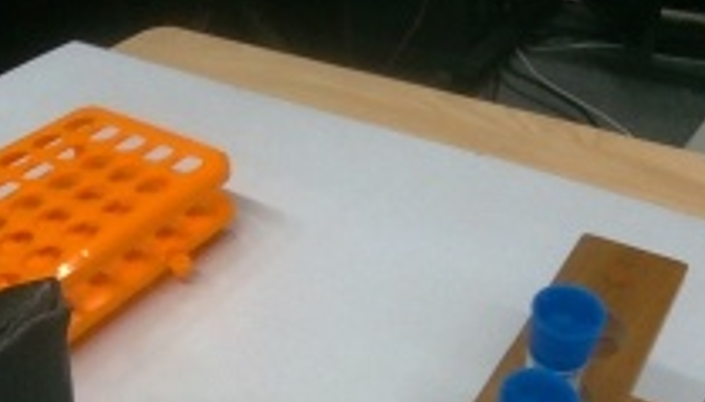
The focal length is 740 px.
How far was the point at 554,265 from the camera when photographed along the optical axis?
37.1 centimetres

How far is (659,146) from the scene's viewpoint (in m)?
0.491

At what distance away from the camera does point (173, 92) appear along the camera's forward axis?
55.9 centimetres

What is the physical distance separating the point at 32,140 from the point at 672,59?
1897 millimetres

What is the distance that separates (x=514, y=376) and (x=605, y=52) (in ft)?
6.681

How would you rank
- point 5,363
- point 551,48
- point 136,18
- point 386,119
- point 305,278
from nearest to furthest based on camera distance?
1. point 5,363
2. point 305,278
3. point 386,119
4. point 136,18
5. point 551,48

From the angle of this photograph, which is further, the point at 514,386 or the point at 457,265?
the point at 457,265

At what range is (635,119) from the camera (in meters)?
1.749

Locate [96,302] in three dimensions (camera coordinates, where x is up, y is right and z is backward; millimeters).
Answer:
(-48, -121, -339)

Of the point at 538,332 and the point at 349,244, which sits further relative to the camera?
the point at 349,244

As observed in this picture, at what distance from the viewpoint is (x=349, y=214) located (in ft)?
1.371

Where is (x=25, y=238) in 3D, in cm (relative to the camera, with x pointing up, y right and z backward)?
(-1.8, -15.5, -34.2)

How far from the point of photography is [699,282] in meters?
0.355

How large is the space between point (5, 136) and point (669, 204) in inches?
17.52

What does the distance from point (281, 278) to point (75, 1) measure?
4.164 ft

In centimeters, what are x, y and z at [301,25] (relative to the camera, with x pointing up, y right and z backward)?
(40.6, -12.0, -176.1)

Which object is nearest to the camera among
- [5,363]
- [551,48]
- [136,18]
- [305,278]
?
[5,363]

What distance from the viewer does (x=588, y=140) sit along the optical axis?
505mm

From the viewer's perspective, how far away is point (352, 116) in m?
0.551

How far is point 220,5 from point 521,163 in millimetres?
1358

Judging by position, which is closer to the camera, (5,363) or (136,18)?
(5,363)

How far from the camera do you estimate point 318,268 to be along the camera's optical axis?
0.381 metres

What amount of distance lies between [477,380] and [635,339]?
0.111 m
